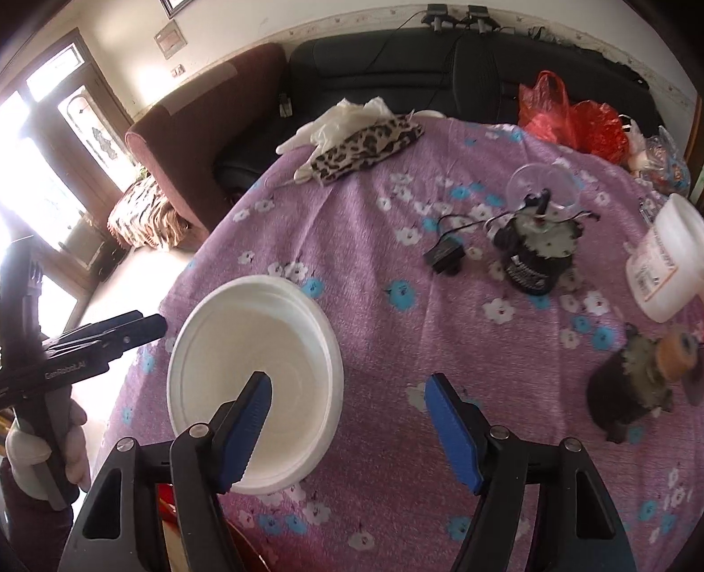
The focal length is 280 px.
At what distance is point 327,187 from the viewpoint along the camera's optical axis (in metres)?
0.336

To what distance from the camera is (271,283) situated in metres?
0.181

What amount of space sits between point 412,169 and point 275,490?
353 mm

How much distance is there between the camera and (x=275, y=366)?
21.1cm

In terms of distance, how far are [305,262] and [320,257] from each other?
1.7 centimetres

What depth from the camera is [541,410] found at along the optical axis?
0.490 feet

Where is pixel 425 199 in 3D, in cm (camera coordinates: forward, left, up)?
(28.6, -8.1, 9.7)

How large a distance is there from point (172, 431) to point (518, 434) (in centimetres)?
30.4

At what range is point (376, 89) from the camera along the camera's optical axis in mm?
990

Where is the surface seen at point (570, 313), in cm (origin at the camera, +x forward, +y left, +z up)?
(18.1, -19.0, -2.0)

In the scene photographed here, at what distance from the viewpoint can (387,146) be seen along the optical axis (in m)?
0.338

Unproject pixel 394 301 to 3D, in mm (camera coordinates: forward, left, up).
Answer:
(231, -36, -13)

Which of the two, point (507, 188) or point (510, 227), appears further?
point (507, 188)

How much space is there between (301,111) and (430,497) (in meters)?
1.516

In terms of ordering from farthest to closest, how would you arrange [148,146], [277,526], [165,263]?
[165,263] → [148,146] → [277,526]

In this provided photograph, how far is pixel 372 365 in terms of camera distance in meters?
0.203

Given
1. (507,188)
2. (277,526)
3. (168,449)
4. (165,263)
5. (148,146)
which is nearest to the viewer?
(168,449)

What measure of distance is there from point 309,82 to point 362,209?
1236mm

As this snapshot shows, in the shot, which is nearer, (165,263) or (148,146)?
(148,146)

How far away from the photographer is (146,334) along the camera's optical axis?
0.161m

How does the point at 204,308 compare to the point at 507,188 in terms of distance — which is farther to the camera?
the point at 507,188

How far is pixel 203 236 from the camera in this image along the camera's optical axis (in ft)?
4.203

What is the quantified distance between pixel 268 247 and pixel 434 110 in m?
1.059
